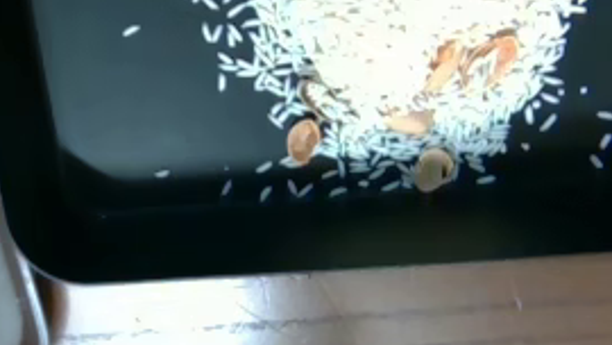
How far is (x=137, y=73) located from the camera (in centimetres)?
25.3

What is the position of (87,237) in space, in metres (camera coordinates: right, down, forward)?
(-0.080, 0.024, 0.260)

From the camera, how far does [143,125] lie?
0.853 feet

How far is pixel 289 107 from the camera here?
26.0 centimetres

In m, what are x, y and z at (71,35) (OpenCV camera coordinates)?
(-0.081, -0.048, 0.248)

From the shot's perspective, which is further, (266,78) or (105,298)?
(105,298)

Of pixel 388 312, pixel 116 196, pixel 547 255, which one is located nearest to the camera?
pixel 547 255

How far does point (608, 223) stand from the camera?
0.260 metres

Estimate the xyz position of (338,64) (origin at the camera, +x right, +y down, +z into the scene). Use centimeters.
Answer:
(0.9, -3.5, 25.2)

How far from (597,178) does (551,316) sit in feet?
0.188

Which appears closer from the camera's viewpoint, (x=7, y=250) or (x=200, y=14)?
(x=200, y=14)

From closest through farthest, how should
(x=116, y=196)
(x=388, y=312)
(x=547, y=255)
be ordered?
1. (x=547, y=255)
2. (x=116, y=196)
3. (x=388, y=312)

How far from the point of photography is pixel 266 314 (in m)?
0.290

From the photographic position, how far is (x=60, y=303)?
0.931ft

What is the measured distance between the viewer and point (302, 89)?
10.10 inches

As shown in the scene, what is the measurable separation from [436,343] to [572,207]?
0.239 feet

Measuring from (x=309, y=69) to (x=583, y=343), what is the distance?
151mm

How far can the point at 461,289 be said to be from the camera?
0.955 ft

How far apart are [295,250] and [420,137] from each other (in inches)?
2.26

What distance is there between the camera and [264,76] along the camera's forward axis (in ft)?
0.840

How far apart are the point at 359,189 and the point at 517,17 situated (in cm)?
7.5

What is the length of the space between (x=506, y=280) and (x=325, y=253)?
0.078m

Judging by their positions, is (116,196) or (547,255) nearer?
(547,255)
